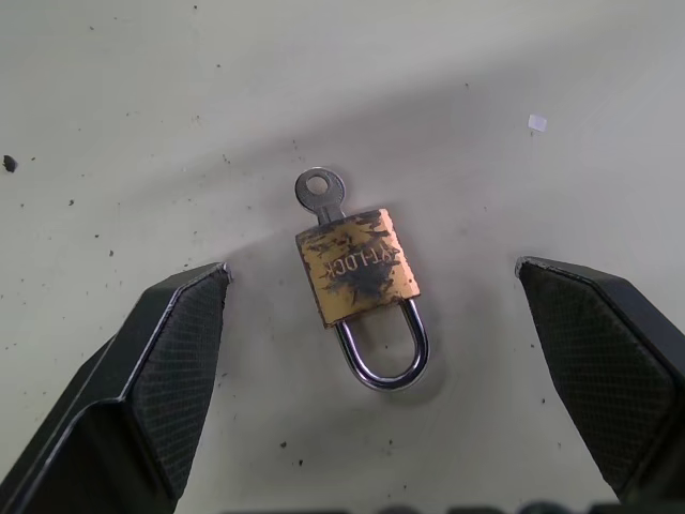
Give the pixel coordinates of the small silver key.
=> (316, 193)
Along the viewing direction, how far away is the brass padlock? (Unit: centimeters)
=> ~9.9 cm
